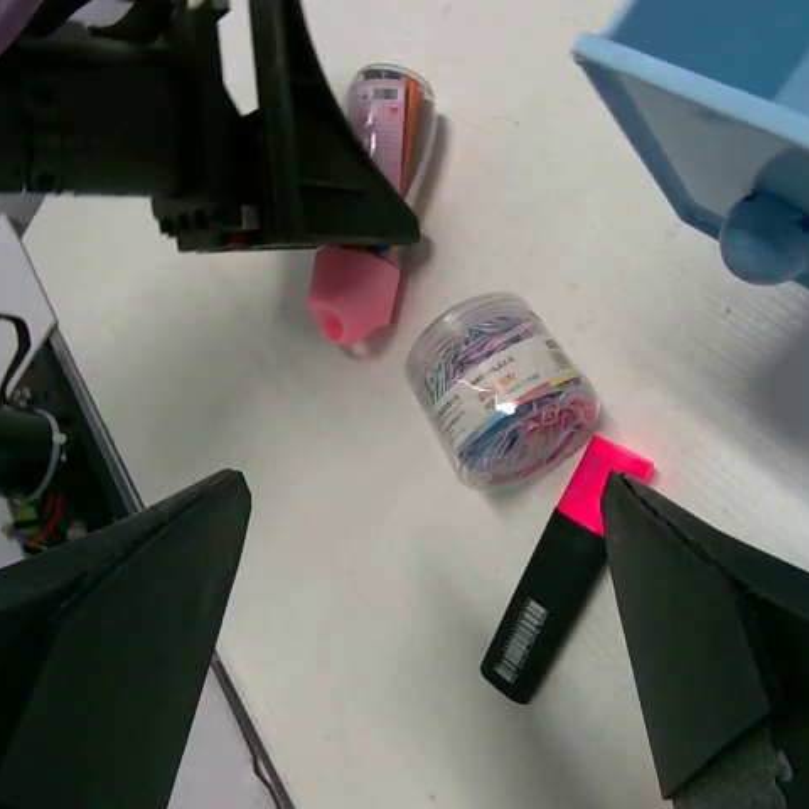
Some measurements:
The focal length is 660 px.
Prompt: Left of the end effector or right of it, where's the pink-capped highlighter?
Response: For the pink-capped highlighter, it's right.

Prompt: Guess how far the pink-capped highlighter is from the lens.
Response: Maybe 248 millimeters.

